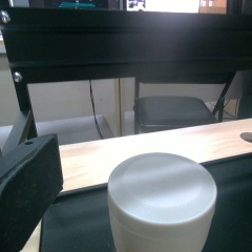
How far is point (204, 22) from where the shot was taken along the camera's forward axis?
10.17 inches

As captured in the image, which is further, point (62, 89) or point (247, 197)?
point (62, 89)

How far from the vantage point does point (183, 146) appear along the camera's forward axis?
482mm

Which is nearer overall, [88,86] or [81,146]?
[81,146]

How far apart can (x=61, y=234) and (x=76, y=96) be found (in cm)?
144.8

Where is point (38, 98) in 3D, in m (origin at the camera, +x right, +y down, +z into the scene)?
(-0.591, -0.189, 1.616)

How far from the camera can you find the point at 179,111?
1.24 metres

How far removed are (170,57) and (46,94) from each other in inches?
58.58

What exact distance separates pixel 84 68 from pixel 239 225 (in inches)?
10.68

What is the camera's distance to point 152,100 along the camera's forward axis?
143.1 cm

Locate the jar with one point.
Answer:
[162, 189]

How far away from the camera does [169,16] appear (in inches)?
9.67

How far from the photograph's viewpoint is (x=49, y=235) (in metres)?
0.30

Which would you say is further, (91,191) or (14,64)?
(91,191)

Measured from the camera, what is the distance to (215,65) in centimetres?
28.6

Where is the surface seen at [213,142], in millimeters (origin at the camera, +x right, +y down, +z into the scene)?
(196, 37, 494)

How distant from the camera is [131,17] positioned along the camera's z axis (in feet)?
0.78
